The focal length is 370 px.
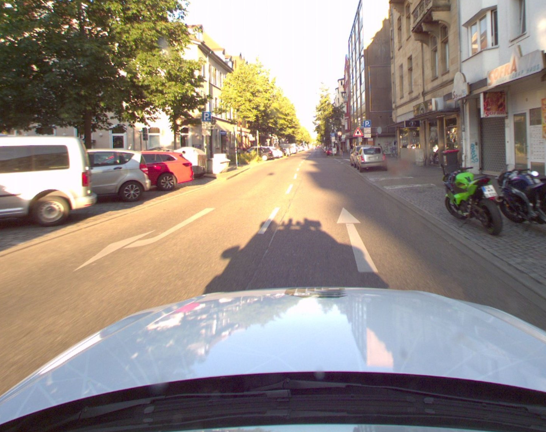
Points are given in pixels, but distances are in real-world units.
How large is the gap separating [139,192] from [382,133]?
141ft

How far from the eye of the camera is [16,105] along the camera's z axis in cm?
1334

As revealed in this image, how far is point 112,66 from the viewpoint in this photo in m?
15.4

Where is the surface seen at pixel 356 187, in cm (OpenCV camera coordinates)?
(323, -106, 1394)

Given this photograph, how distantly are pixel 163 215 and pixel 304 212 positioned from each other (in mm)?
3324

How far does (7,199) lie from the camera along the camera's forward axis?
301 inches

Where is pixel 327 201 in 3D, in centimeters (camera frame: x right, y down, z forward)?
(159, -40, 1049)

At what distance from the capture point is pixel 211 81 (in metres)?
44.4

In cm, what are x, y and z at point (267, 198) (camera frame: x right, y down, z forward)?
(-12, -55, 1147)

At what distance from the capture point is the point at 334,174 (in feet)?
66.4

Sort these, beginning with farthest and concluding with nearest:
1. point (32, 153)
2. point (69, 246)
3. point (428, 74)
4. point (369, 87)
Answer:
1. point (369, 87)
2. point (428, 74)
3. point (32, 153)
4. point (69, 246)

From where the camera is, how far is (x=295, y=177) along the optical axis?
63.1ft

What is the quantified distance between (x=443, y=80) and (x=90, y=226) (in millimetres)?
17826

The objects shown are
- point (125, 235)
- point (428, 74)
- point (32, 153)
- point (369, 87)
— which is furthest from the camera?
point (369, 87)

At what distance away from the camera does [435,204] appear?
9.17m

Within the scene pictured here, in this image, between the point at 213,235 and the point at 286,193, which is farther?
the point at 286,193

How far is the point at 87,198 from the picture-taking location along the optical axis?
837cm

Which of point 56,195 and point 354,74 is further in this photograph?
point 354,74

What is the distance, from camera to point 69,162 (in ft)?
26.6

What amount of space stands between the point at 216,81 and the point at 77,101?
35.7 metres

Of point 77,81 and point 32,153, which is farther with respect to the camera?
point 77,81

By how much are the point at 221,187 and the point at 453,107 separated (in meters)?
11.6

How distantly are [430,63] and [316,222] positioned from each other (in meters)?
17.3
